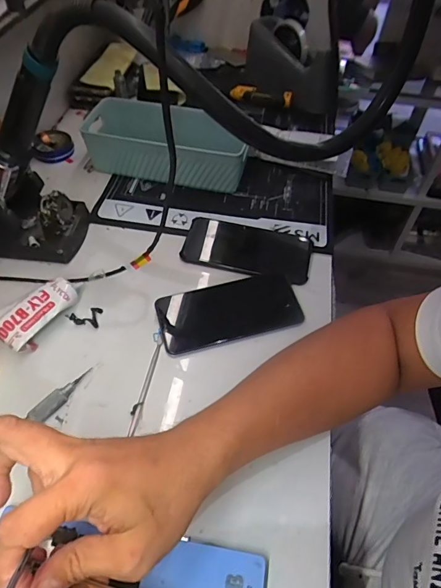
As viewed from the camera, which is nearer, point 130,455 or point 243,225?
point 130,455

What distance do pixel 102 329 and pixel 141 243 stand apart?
5.61 inches

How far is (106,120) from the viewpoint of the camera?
2.143 ft

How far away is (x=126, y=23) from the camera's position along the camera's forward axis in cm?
30.9

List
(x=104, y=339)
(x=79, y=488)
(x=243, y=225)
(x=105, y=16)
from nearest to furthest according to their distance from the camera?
(x=79, y=488) < (x=105, y=16) < (x=104, y=339) < (x=243, y=225)

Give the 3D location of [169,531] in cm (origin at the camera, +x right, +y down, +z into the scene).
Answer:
(-3.1, 14.4, 24.9)

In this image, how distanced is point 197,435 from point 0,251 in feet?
1.24

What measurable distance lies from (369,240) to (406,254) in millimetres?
152

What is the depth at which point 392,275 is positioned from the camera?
1629mm

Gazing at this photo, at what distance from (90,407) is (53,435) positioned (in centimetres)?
15.7

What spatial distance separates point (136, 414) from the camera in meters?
0.41

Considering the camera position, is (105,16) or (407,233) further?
(407,233)

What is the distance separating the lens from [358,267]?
1.56 metres

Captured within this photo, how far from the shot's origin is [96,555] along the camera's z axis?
24.3 cm

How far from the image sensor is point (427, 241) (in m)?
1.57

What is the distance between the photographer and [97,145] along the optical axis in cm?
60.8

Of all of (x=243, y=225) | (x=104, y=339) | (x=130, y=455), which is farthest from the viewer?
(x=243, y=225)

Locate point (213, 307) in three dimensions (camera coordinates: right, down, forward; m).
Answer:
(-0.008, 0.016, 0.476)

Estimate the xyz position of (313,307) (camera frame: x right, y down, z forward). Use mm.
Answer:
(112, 17, 494)

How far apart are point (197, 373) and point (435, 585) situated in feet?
0.88

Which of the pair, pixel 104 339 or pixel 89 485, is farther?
pixel 104 339

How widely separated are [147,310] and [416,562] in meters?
0.36

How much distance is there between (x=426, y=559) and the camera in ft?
1.14
